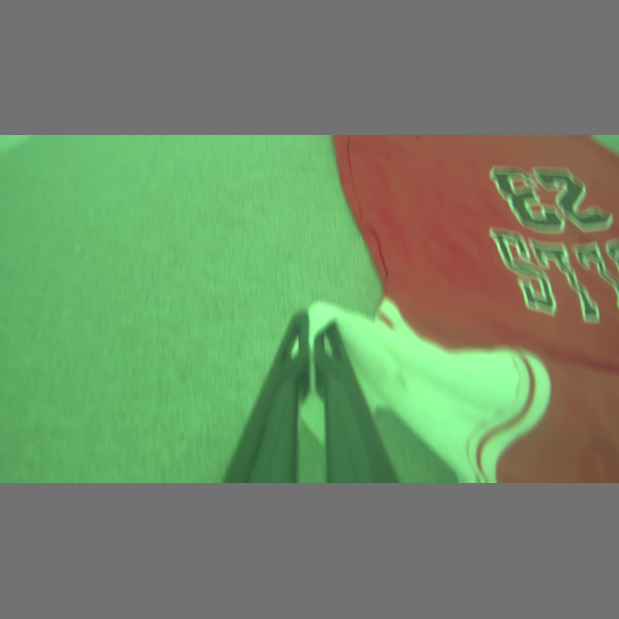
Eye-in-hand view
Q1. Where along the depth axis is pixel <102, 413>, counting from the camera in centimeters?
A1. about 14.6 centimeters

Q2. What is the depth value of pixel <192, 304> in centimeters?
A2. about 17.3 centimeters

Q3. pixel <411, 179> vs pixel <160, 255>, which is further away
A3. pixel <411, 179>

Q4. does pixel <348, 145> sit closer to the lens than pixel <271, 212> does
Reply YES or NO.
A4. NO

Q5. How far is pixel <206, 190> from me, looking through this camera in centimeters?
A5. about 22.9 centimeters

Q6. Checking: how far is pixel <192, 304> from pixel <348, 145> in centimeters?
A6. about 21.9 centimeters

